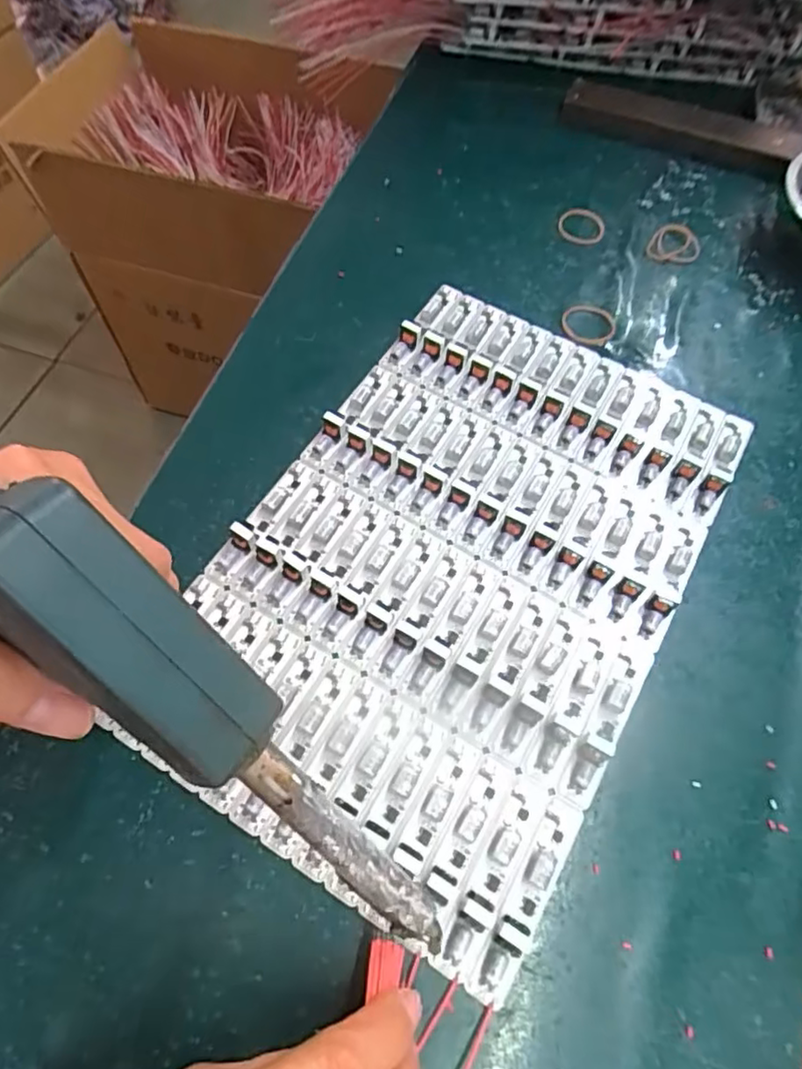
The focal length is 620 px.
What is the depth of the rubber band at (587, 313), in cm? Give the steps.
Opposite edges: (560, 326), (615, 326)
True span ≈ 3.3 cm
Span in pixels = 615 - 560 = 55 px
Depth = focal length · true span / span in pixels = 620 · 3.3 / 55 = 37.2 cm
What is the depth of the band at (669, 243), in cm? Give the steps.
Opposite edges: (645, 247), (700, 247)
True span ≈ 3.5 cm
Span in pixels = 700 - 645 = 55 px
Depth = focal length · true span / span in pixels = 620 · 3.5 / 55 = 39.5 cm
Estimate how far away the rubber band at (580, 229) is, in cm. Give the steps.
Opposite edges: (556, 227), (605, 227)
True span ≈ 3.2 cm
Span in pixels = 605 - 556 = 49 px
Depth = focal length · true span / span in pixels = 620 · 3.2 / 49 = 40.5 cm
